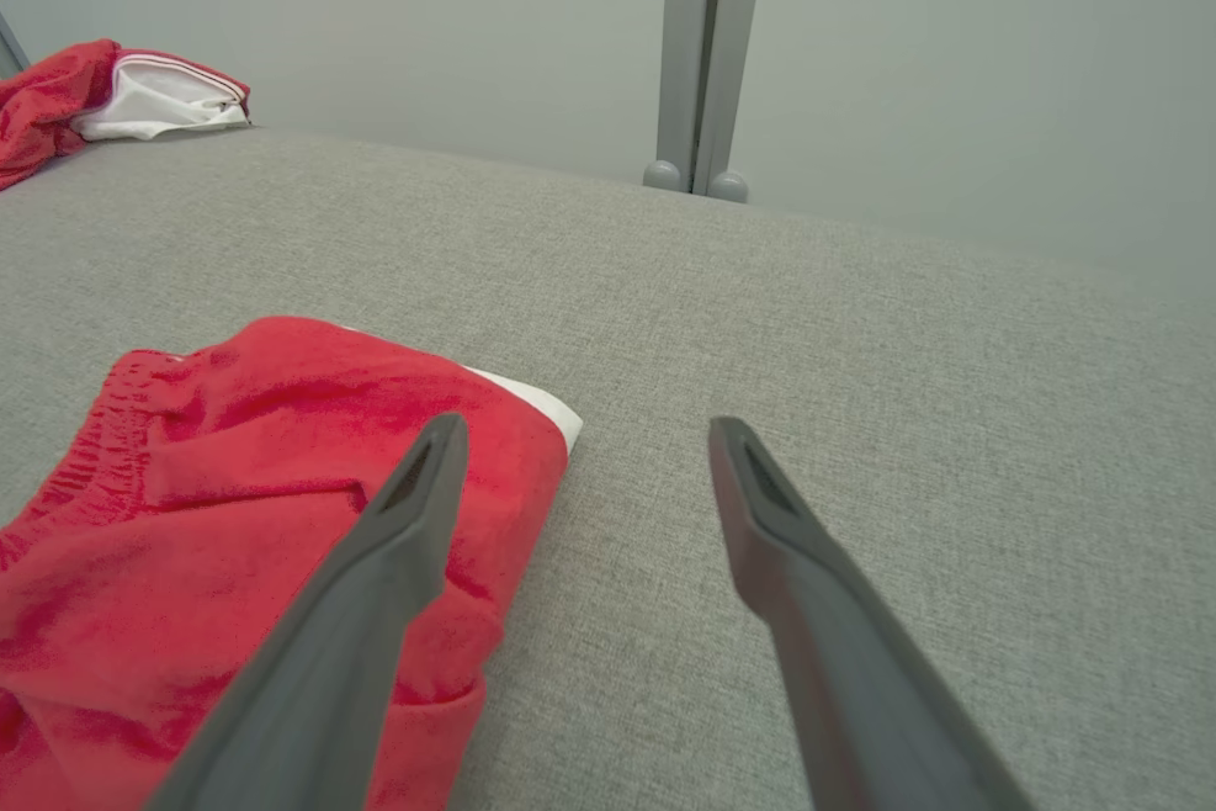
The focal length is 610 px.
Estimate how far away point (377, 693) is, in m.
0.071
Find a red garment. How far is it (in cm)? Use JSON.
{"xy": [97, 611], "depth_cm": 13.7}
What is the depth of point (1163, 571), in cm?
18.6
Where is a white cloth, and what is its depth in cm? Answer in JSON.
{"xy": [168, 94], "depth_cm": 45.0}
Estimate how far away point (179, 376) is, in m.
0.173
